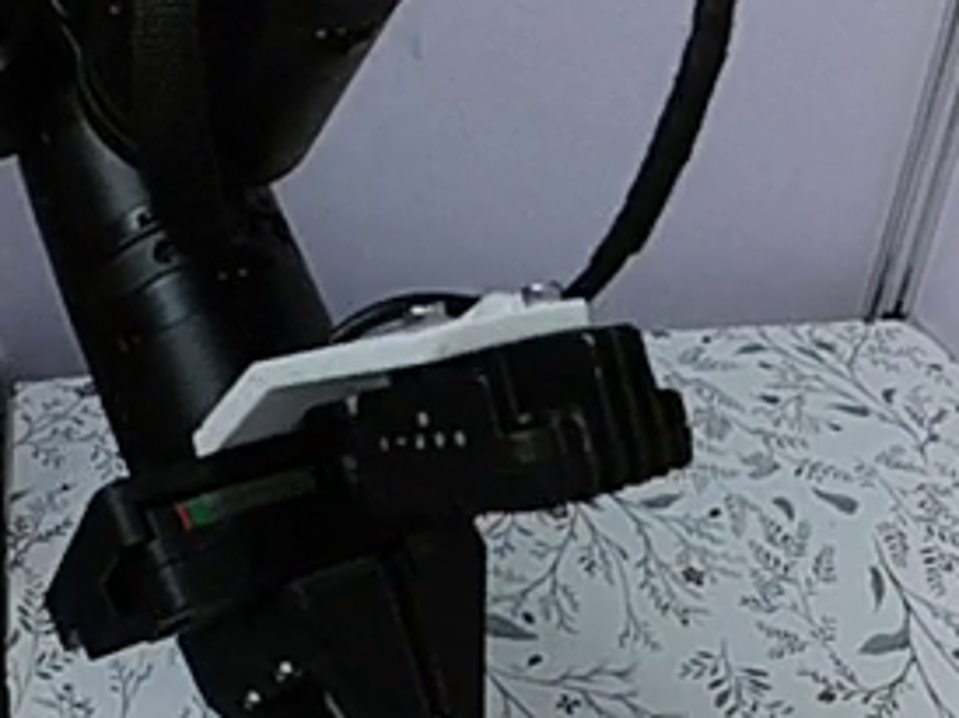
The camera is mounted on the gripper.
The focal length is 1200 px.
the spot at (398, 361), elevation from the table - 32.2 cm
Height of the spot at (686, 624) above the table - 0.0 cm
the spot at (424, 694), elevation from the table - 24.9 cm
